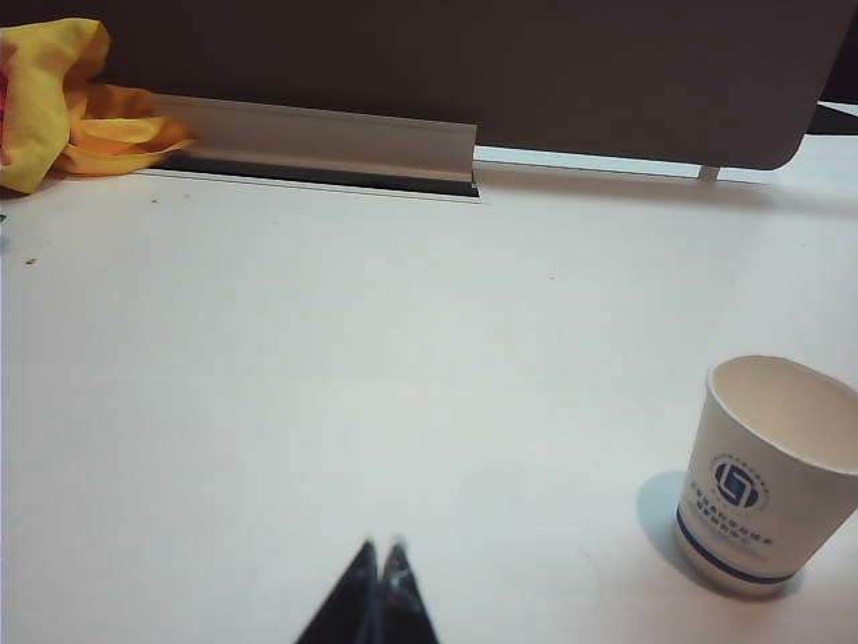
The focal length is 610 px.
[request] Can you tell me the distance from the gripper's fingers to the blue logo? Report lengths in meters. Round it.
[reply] 0.19 meters.
